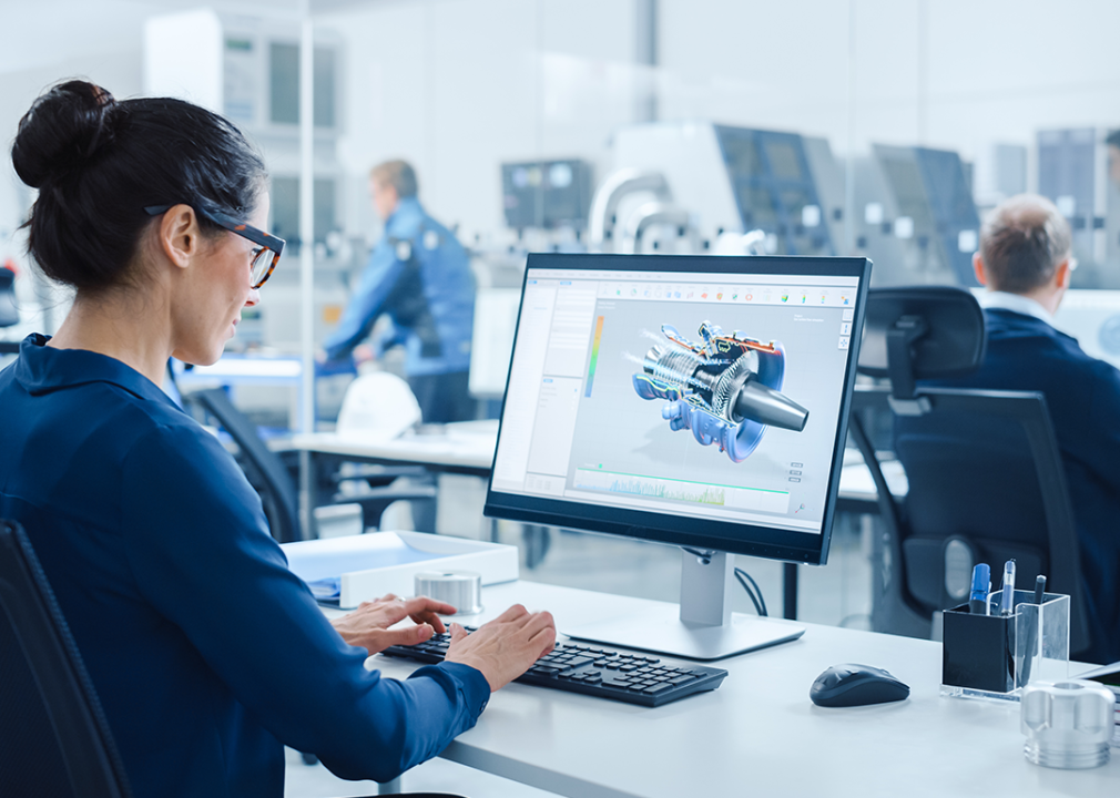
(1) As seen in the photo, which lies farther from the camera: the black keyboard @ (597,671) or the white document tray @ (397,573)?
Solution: The white document tray.
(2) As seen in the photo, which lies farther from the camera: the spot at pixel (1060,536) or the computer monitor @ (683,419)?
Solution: The spot at pixel (1060,536).
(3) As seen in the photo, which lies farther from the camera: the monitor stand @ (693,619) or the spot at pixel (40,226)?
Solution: The monitor stand @ (693,619).
